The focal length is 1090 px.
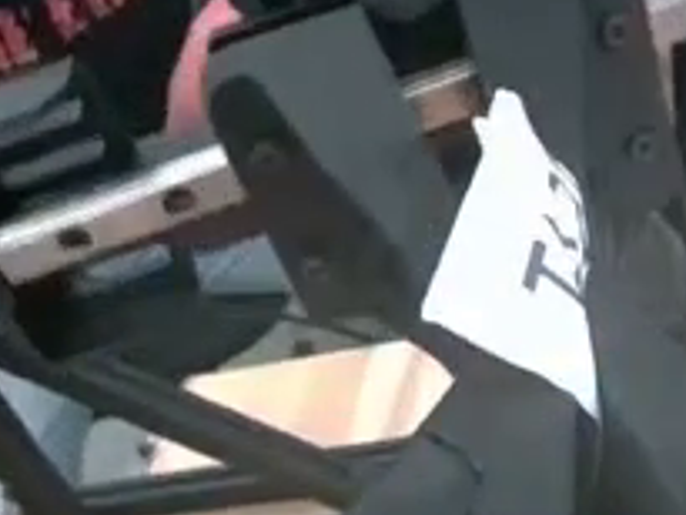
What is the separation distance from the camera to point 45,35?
1055 millimetres

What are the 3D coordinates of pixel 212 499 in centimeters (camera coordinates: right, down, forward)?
(-7.8, 14.8, 69.8)

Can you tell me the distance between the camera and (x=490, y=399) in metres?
0.080

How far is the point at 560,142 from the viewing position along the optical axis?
15.9 cm

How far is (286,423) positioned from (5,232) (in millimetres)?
563

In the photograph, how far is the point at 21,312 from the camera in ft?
0.682

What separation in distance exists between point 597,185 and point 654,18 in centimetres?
3.3

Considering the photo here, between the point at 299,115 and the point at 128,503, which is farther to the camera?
the point at 128,503

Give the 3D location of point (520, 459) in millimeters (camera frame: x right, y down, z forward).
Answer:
(12, 13, 70)

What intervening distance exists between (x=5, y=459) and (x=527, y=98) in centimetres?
53.4

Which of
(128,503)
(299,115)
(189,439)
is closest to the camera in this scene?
(299,115)

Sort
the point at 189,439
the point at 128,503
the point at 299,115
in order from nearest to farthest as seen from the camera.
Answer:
1. the point at 299,115
2. the point at 189,439
3. the point at 128,503

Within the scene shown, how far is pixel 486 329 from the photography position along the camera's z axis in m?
0.090

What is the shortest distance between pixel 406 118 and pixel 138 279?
0.072 metres

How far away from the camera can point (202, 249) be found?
0.206m

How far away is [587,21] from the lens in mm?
169

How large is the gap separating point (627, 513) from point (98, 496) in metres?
0.685

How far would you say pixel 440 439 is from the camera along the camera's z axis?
2.89 inches

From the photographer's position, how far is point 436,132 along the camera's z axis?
19.5 centimetres

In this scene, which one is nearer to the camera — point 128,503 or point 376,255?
point 376,255

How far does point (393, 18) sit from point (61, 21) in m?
0.925

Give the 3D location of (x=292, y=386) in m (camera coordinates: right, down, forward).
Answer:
(-0.033, 0.089, 0.780)
